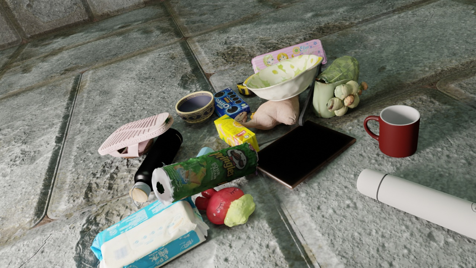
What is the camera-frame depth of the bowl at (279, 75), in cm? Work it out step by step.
Edge pixels: (247, 88), (322, 57)
Actual span across the line of sight: about 20.6 cm
Apparent span = sqrt((322 - 247)^2 + (88 - 57)^2) = 81 px
Focal length: about 340 px
Distance from the camera = focal length * actual span / apparent span = 340 * 20.6 / 81 = 86.5 cm
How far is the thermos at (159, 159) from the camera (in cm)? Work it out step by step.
Edge pixels: (175, 129), (133, 201)
Actual span across the line of sight: about 19.7 cm
Apparent span = sqrt((175 - 133)^2 + (201 - 129)^2) = 83 px
Distance from the camera = focal length * actual span / apparent span = 340 * 19.7 / 83 = 80.7 cm
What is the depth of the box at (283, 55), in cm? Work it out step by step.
Edge pixels: (251, 61), (324, 51)
Actual span across the line of sight: about 24.3 cm
Apparent span = sqrt((324 - 251)^2 + (61 - 51)^2) = 74 px
Distance from the camera = focal length * actual span / apparent span = 340 * 24.3 / 74 = 111.6 cm
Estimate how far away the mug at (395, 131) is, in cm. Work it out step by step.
Edge pixels: (363, 126), (419, 126)
Actual span across the line of sight: about 11.6 cm
Apparent span = 419 - 363 = 56 px
Distance from the camera = focal length * actual span / apparent span = 340 * 11.6 / 56 = 70.4 cm
